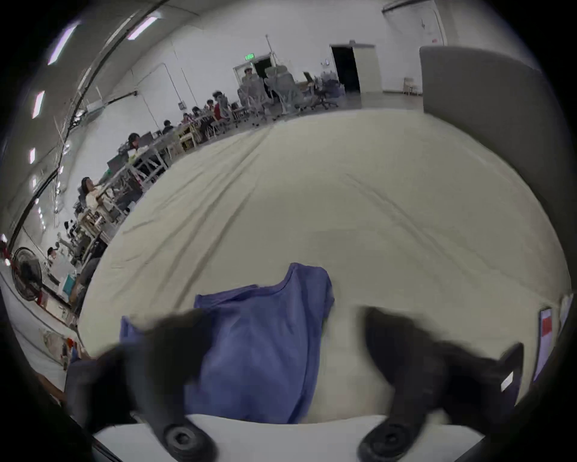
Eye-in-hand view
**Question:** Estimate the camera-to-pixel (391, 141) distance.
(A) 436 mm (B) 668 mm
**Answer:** A

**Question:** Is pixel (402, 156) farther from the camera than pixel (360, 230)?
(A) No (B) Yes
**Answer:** B

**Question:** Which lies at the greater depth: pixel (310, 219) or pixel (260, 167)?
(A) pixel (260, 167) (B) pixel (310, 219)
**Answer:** A

